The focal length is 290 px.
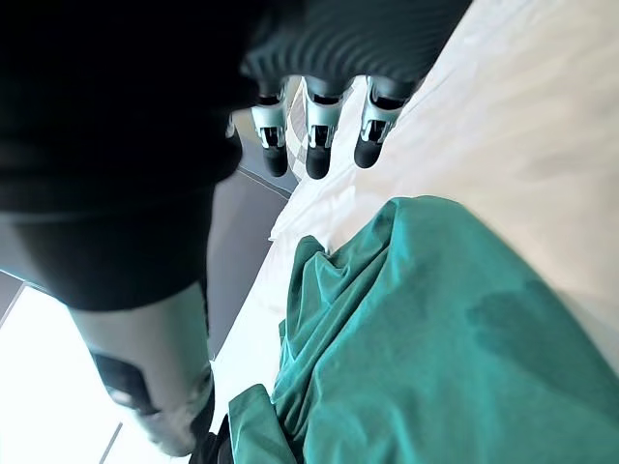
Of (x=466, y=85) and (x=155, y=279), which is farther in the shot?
(x=466, y=85)

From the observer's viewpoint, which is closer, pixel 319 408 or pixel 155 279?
pixel 155 279

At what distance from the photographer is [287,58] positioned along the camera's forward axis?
68 millimetres

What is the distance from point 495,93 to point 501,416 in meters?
0.274

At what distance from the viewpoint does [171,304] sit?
0.062m

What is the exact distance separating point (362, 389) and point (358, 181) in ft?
1.298

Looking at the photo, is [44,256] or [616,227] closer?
[44,256]

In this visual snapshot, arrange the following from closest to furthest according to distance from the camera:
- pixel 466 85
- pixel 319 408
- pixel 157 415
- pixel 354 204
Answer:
pixel 157 415 → pixel 319 408 → pixel 466 85 → pixel 354 204

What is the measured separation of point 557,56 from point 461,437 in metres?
0.300

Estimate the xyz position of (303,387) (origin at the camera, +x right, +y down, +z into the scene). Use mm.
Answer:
(0, 147, 292)

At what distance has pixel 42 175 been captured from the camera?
0.044m

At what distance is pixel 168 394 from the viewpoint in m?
0.075

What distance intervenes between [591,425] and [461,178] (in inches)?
7.66

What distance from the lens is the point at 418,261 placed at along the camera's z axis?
0.239 m

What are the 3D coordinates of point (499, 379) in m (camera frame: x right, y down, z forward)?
(0.106, 0.075, 0.156)

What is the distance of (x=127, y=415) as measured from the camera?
76mm

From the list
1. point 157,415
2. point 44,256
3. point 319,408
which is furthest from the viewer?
point 319,408

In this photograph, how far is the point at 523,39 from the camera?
0.883 ft

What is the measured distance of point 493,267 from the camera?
19.3cm

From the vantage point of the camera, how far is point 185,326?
6.7 centimetres

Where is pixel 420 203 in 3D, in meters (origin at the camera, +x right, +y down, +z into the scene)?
(0.111, -0.036, 0.275)

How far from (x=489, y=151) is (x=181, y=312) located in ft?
0.903

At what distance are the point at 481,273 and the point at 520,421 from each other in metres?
0.090
